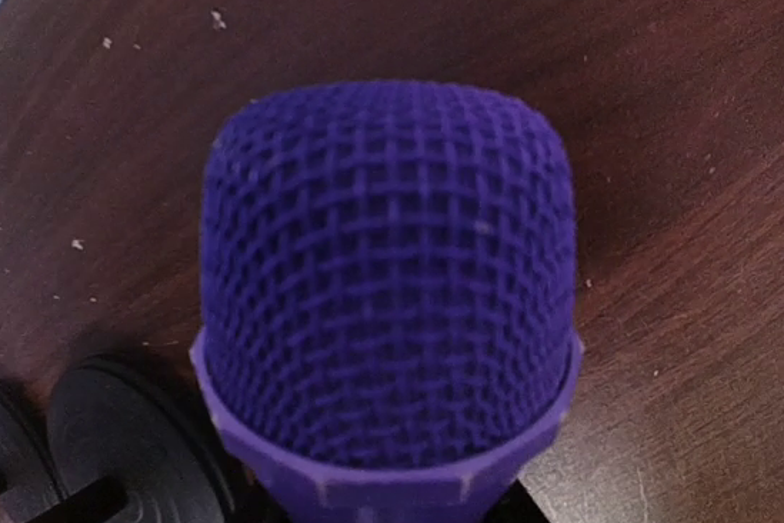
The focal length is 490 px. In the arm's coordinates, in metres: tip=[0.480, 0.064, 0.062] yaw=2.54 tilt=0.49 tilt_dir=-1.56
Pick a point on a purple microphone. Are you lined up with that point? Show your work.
Purple microphone: pixel (387, 353)
Spot straight below the gripper: (387, 474)
Gap right in the picture ≈ 0.012 m
Gap up in the picture ≈ 0.040 m
Picture right, in the arm's axes = (cos(yaw), sin(yaw)) = (cos(2.54), sin(2.54)) = (-0.824, 0.566)
Picture up, in the arm's axes = (-sin(yaw), cos(yaw)) = (-0.566, -0.824)
Move = gap right × picture right + gap up × picture up = 0.012 × (-0.824, 0.566) + 0.040 × (-0.566, -0.824) = (-0.033, -0.026) m
Goal = tip + move = (0.480, 0.064) + (-0.033, -0.026) = (0.447, 0.038) m
Distance to move = √((-0.033)² + (-0.026)²) = 0.042 m
Lined up (within 0.02 m)? 0.042 ≥ 0.02, so no
